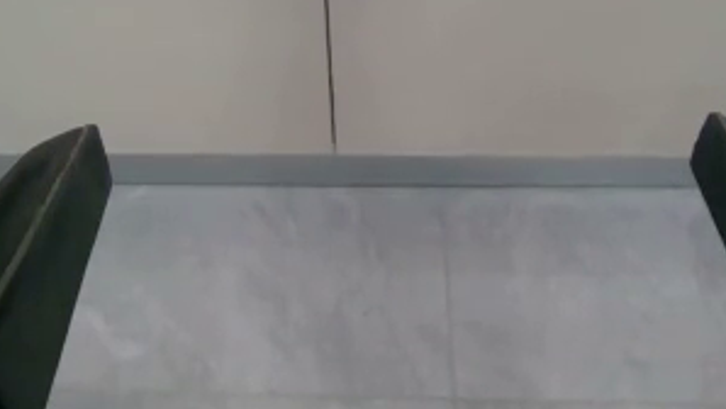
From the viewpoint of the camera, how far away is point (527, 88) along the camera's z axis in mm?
802

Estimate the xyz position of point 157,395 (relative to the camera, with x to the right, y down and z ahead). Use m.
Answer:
(-0.219, 0.203, 0.836)

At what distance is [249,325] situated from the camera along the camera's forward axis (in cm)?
89.0

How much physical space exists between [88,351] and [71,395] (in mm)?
52

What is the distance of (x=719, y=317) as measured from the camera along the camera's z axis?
35.09 inches

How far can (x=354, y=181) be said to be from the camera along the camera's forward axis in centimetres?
100.3

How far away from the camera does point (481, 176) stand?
996 mm

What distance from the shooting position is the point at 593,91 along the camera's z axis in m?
0.806

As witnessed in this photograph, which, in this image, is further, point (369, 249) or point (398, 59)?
point (369, 249)

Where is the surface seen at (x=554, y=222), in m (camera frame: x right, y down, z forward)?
(0.236, 0.022, 0.975)

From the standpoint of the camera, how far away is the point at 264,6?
717 millimetres

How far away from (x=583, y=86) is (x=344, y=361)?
385 mm

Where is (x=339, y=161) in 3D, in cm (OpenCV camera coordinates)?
(-2.8, -5.4, 97.7)

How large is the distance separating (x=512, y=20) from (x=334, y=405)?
1.411 feet

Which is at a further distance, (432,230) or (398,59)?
(432,230)

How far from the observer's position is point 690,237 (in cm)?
96.0

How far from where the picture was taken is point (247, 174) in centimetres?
99.5

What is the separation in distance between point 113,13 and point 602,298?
61.2cm

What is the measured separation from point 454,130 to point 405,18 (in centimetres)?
16.4

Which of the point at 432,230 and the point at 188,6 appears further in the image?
the point at 432,230

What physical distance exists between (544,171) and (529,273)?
0.140 meters
